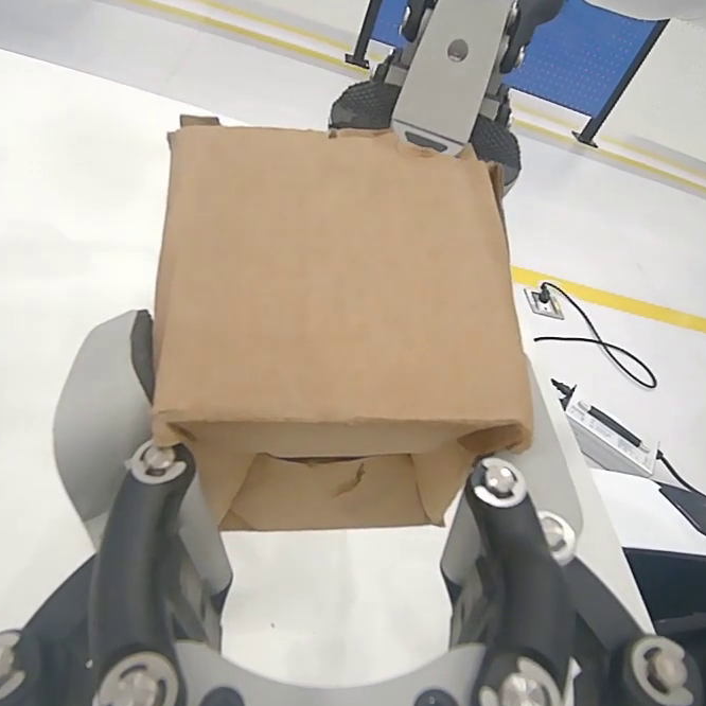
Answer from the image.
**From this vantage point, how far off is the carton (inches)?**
about 4.1 in

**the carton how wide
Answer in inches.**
about 2.9 in

